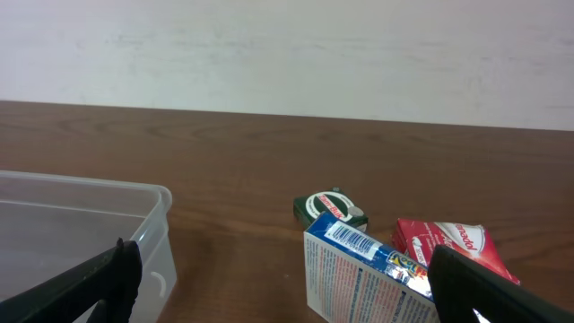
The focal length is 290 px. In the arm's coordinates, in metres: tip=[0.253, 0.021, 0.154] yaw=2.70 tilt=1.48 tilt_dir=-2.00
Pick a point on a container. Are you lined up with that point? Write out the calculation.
Container: at (40, 230)
Going straight down, the gripper lands: below the image
Gap right in the image ~ -0.293 m
Gap up in the image ~ 0.183 m
Image right, in the arm's axes = (cos(yaw), sin(yaw)) = (cos(2.70), sin(2.70)) = (-0.904, 0.427)
Image up, in the arm's axes = (-sin(yaw), cos(yaw)) = (-0.427, -0.904)
Move = gap right * image right + gap up * image up = -0.293 * (-0.904, 0.427) + 0.183 * (-0.427, -0.904) = (0.187, -0.291) m
New position = tip + move = (0.253, 0.021) + (0.187, -0.291) = (0.440, -0.270) m
Distance to move = sqrt(0.187**2 + (-0.291)**2) = 0.346 m
Lined up (within 0.02 m)? 0.346 >= 0.02, so no
